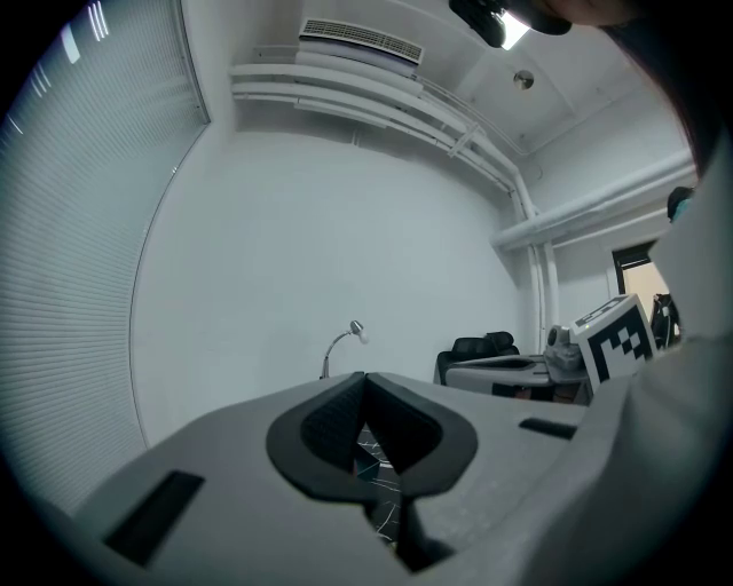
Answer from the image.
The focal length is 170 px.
Identify whichever of the spot at 294,197 and the spot at 343,164 lies farther from the camera. Reply in plain English. The spot at 343,164, by depth.
Guess how far the spot at 381,190 is from the lens. Reply in plain English. I'd say 4.4 feet.
Checking: how far is the spot at 238,179 from my camera right now? Reply in plain English. 3.2 feet or so.
What's the depth to the spot at 343,148? Reply in plain English. Approximately 4.3 feet.
